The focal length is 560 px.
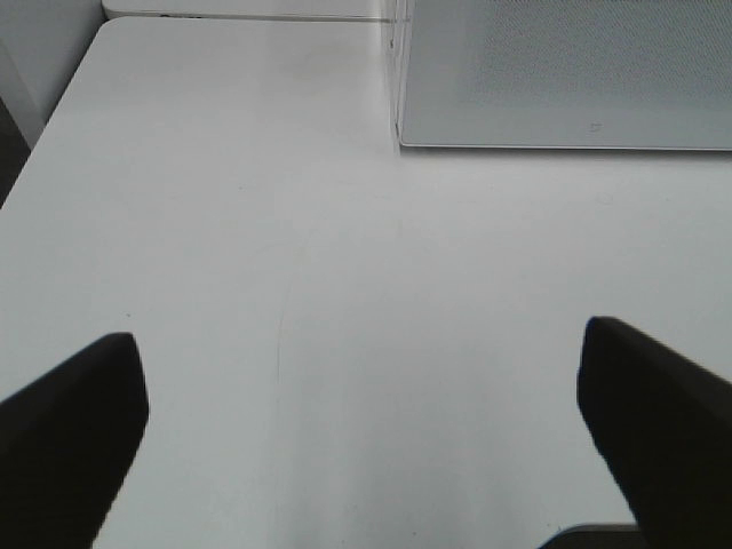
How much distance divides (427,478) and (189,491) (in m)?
0.143

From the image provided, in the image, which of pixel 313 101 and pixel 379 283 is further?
pixel 313 101

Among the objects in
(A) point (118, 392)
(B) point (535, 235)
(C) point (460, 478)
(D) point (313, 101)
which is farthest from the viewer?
(D) point (313, 101)

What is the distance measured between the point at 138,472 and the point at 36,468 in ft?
0.978

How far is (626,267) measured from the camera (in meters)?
0.457

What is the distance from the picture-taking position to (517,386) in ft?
1.276

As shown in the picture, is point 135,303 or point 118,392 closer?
point 118,392

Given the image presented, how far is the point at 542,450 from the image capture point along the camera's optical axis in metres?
0.361

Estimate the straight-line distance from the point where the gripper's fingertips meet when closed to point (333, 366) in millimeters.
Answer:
279

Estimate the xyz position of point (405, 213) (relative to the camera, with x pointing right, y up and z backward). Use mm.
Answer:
(36, 32, -491)

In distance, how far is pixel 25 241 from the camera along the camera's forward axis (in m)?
0.461

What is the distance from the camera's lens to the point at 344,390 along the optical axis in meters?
0.383

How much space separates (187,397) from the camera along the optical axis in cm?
37.8

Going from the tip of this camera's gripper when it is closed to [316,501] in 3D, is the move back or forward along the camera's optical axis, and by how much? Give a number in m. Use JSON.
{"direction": "forward", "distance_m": 0.217}

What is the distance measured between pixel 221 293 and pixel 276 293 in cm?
4.2

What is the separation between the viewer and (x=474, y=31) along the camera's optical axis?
0.440m

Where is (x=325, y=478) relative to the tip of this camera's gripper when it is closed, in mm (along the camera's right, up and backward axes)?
(-23, -108, -225)

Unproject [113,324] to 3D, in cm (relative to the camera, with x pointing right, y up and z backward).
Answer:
(-18.1, -5.4, -41.2)

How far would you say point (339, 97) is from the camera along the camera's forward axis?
0.596 m

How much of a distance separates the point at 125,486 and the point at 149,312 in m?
0.124

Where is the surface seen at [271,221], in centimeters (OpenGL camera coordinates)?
(-7.9, 2.4, -48.1)

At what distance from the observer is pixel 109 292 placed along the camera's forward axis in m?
0.431

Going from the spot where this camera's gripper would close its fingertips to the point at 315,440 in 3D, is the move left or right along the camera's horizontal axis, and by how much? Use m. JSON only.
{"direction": "left", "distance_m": 0.031}

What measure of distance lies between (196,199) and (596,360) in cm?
43.2

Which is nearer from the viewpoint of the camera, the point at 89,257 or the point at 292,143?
the point at 89,257

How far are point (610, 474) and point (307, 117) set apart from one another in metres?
0.410

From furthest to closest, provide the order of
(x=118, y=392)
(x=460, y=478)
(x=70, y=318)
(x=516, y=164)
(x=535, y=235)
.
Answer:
(x=516, y=164), (x=535, y=235), (x=70, y=318), (x=460, y=478), (x=118, y=392)
